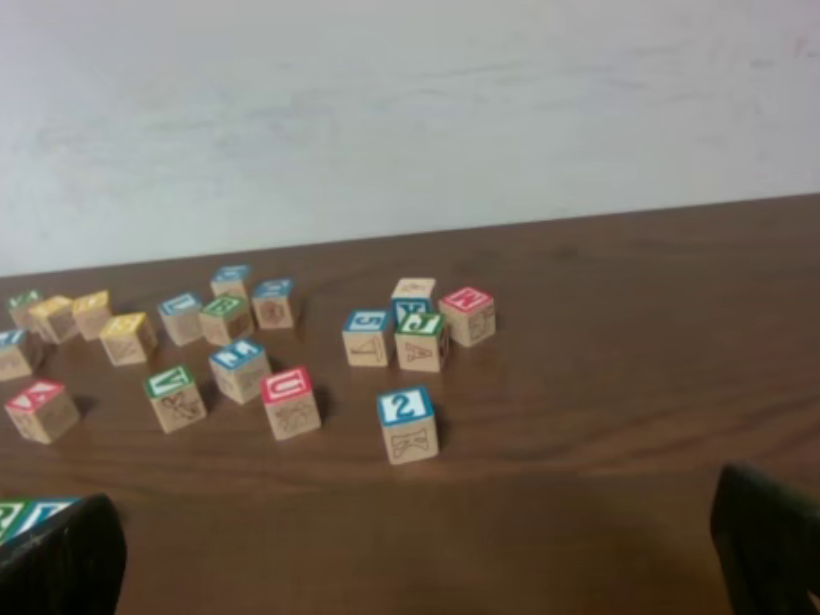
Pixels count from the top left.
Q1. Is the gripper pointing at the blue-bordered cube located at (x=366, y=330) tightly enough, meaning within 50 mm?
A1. no

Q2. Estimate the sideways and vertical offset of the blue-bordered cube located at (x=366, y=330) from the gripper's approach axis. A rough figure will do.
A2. left 25 mm, down 105 mm

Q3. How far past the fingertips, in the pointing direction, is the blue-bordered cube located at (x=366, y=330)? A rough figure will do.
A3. roughly 296 mm

